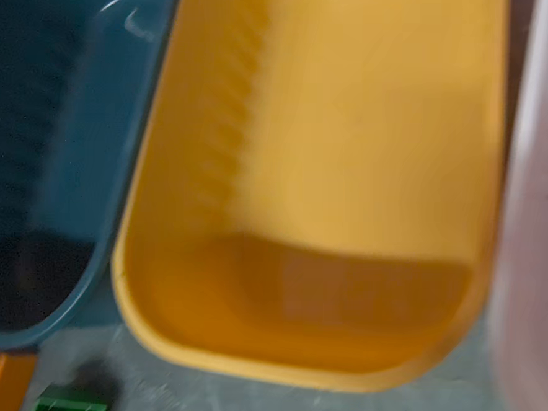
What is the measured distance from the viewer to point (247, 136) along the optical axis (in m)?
0.266

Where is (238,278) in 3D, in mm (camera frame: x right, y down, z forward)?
(-17, 38, 247)

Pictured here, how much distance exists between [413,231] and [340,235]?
0.131ft

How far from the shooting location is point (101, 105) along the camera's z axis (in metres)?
0.345

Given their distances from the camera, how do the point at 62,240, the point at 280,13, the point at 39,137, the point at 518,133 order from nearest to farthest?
the point at 518,133 → the point at 280,13 → the point at 62,240 → the point at 39,137

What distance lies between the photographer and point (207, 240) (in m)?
0.246

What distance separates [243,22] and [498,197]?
0.631ft

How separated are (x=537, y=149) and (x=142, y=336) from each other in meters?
0.168

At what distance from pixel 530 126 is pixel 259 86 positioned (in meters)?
0.179

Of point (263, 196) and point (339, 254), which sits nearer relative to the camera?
point (339, 254)

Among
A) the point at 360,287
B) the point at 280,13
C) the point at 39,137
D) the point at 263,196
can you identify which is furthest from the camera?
the point at 39,137

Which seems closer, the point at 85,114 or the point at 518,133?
the point at 518,133

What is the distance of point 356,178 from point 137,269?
11.1 cm

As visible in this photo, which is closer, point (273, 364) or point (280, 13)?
point (273, 364)

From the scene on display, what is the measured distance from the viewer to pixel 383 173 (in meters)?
0.219

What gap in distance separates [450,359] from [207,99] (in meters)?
0.178

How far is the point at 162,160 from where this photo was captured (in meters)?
0.223

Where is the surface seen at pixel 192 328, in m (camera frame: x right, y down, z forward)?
(-0.032, 0.050, 0.199)

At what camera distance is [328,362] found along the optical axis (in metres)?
0.160

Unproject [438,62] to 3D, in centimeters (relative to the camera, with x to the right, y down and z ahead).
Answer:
(9.0, -7.5, 21.8)

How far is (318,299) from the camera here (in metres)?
0.221

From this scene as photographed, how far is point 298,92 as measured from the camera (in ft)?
0.858

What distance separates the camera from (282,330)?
0.220 meters
